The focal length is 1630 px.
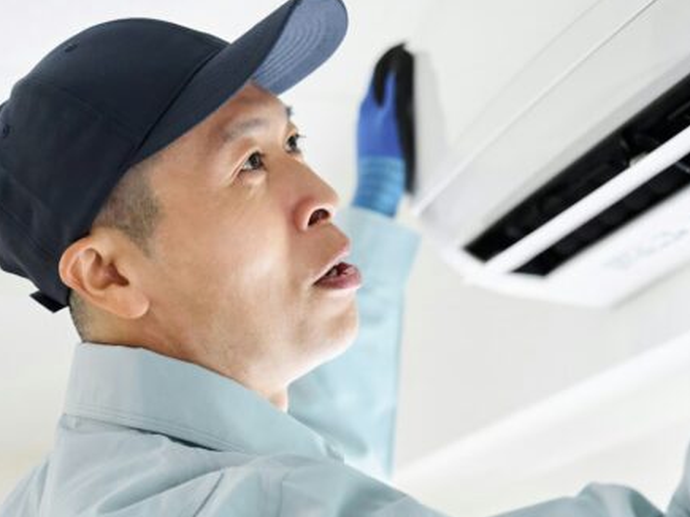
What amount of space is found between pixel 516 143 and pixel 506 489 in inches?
56.4

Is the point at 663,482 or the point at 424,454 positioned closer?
the point at 663,482

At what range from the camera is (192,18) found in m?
2.11

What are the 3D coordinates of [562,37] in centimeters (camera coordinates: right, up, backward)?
(19, 19, -139)

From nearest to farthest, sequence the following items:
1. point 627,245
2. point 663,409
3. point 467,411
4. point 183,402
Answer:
point 183,402, point 627,245, point 663,409, point 467,411

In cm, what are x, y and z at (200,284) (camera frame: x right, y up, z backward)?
(-11, -2, -127)

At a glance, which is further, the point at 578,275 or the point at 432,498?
the point at 432,498

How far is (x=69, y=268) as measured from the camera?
1277 millimetres

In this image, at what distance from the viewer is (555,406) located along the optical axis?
2.21 metres

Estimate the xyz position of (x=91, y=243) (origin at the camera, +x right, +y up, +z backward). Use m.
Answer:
(-0.19, 0.01, -1.27)

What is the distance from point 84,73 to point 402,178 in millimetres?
547

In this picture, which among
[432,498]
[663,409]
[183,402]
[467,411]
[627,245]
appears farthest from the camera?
[432,498]

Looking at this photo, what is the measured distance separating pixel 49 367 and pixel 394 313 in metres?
2.28

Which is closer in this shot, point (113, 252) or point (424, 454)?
point (113, 252)

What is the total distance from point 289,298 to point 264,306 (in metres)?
0.02

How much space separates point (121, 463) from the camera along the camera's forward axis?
1.13 metres

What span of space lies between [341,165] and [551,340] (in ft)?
2.10

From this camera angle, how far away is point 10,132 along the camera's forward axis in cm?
130

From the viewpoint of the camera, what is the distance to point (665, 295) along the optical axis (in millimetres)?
1807

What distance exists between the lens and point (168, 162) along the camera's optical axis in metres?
1.28

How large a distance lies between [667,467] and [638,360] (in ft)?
0.88

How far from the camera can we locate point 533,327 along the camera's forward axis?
2.24m

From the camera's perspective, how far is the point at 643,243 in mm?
1650
